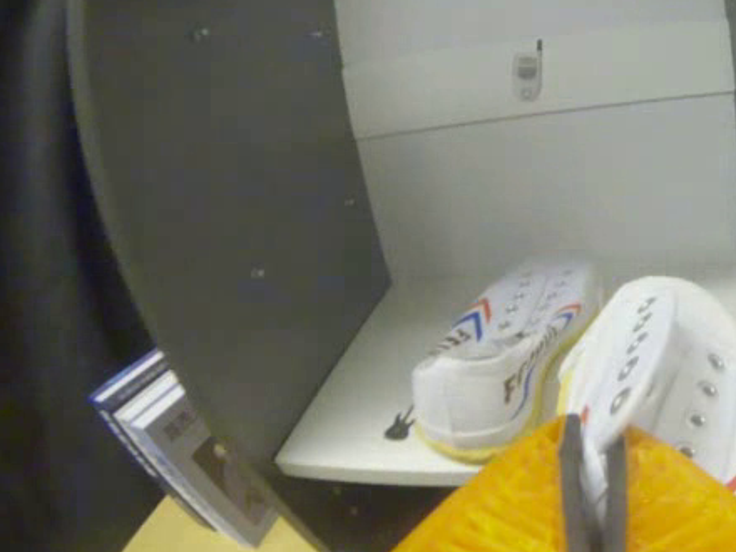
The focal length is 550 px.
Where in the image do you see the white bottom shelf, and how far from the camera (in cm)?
(352,417), 33 centimeters
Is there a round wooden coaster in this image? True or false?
False
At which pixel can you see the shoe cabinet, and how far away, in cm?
(219,132), 31 centimeters
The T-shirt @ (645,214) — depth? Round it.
The camera can't see the T-shirt from here.
